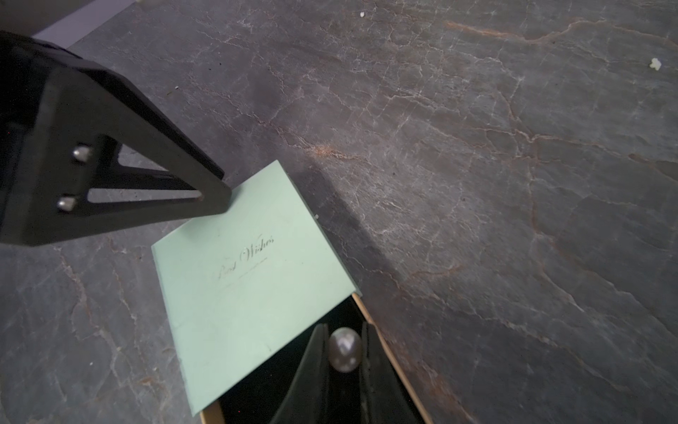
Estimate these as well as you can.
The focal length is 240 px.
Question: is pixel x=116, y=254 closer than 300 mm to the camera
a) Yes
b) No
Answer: a

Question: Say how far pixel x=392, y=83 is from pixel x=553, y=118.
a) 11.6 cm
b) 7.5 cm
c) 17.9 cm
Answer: a

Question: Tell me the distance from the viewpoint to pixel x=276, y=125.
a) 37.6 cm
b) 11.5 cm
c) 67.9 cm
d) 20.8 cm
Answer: d

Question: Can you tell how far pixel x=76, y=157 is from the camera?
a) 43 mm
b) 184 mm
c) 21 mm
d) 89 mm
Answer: d

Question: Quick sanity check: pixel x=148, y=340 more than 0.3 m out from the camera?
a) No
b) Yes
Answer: a

